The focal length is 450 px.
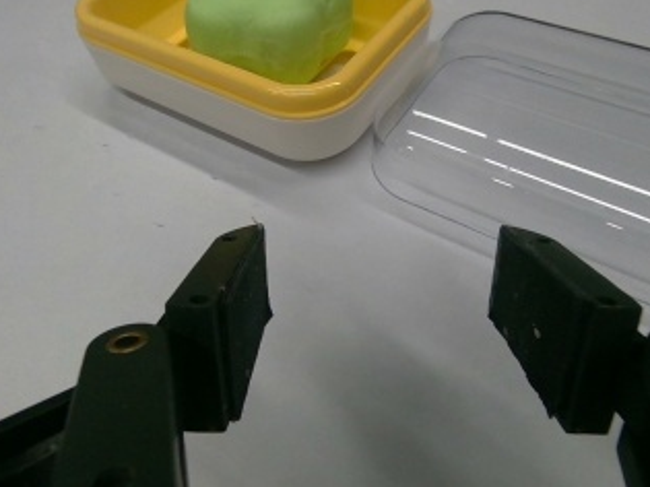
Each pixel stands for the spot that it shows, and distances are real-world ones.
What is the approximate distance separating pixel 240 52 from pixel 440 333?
0.12 m

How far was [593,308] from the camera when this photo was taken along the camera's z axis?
68mm

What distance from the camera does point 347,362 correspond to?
12.9 cm

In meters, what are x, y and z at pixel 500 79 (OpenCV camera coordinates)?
(0.077, -0.072, 0.192)

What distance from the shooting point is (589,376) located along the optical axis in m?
0.07

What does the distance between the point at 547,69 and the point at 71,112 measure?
213mm

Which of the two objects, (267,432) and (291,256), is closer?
(267,432)

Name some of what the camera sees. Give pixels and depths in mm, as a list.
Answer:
- yellow soap dish (141, 52): 169 mm
- green flower-shaped soap (273, 31): 156 mm

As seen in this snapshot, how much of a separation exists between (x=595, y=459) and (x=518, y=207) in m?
0.08

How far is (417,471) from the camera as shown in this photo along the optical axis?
4.39 inches

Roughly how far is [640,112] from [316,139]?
0.436ft

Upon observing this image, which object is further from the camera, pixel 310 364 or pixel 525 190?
pixel 525 190

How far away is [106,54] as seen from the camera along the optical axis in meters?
0.18

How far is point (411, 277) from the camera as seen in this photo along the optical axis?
0.468 feet

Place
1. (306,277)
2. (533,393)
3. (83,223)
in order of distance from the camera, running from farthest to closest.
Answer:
(83,223), (306,277), (533,393)

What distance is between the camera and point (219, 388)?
7.2 centimetres

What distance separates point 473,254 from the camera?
145 mm

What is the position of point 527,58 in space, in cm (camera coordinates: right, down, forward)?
(9.2, -8.4, 20.0)
